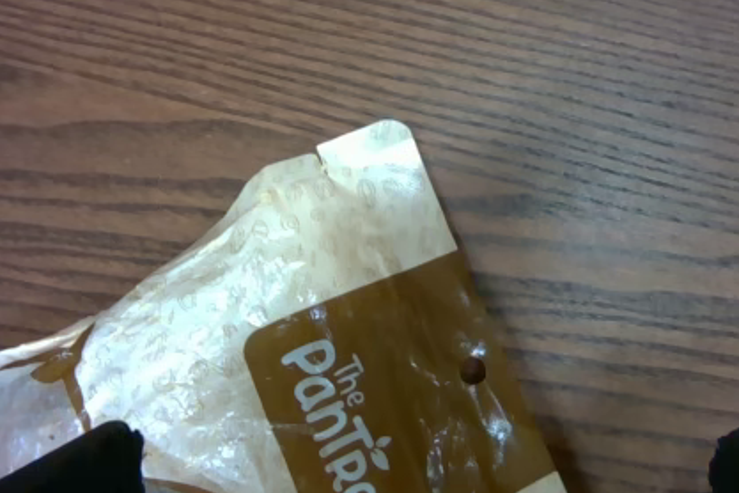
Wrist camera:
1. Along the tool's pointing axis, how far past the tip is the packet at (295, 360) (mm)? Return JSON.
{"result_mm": 54}
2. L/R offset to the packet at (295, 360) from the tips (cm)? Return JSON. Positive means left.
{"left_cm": 4.0}
